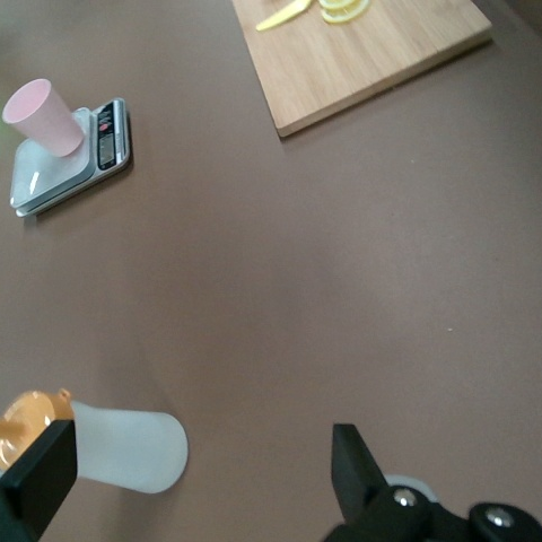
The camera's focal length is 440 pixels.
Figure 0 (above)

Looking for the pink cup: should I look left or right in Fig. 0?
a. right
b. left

b

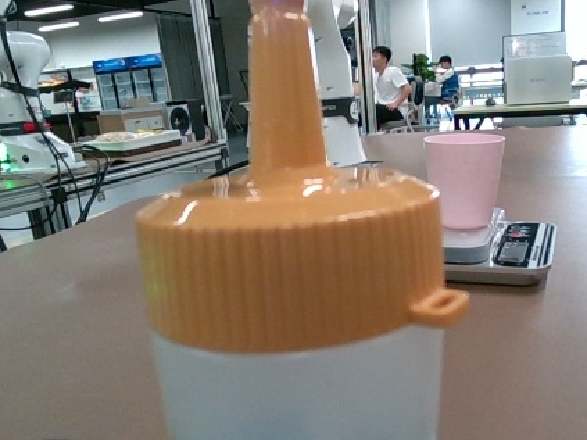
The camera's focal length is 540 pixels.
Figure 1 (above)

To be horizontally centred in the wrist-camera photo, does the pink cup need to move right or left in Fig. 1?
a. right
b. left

b

